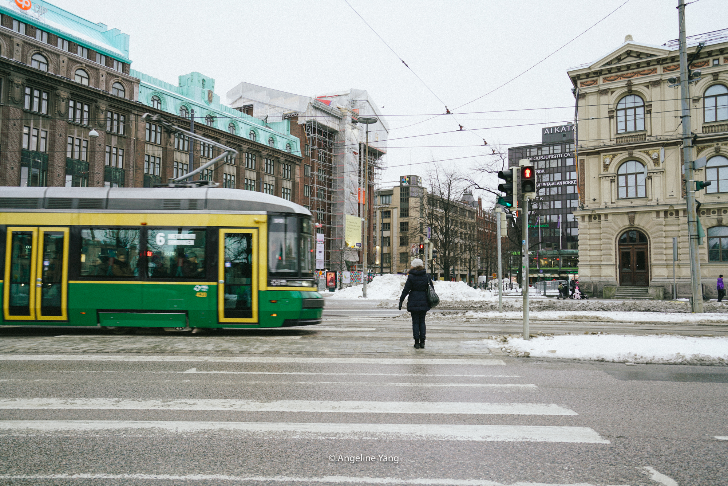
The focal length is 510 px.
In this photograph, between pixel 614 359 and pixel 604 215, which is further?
pixel 604 215

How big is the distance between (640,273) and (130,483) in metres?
36.7

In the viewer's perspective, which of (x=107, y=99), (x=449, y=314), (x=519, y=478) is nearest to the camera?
(x=519, y=478)

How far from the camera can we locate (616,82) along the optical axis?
34.6m

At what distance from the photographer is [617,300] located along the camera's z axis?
1174 inches

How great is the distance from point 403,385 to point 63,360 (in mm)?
5443

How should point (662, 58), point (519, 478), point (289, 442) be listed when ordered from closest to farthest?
point (519, 478) → point (289, 442) → point (662, 58)

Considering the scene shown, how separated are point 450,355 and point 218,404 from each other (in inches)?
177

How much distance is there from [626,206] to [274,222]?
30464 millimetres

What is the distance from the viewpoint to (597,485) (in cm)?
340

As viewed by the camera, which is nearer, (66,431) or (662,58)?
(66,431)

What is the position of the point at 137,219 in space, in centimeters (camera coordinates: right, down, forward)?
(-507, -53, 1136)

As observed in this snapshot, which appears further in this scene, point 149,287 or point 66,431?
point 149,287

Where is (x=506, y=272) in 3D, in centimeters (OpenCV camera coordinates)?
(2240, 466, 7988)

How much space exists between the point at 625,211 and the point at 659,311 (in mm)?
15163

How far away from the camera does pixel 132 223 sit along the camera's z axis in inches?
448

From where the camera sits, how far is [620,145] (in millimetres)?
34531

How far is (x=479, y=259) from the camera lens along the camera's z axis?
229 feet

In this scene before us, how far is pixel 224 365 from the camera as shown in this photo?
7656 mm

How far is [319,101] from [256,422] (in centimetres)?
7145

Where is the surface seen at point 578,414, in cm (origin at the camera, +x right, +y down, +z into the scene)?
(217, 173, 514)

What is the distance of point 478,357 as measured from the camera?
8.56 metres

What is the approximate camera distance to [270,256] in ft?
36.9
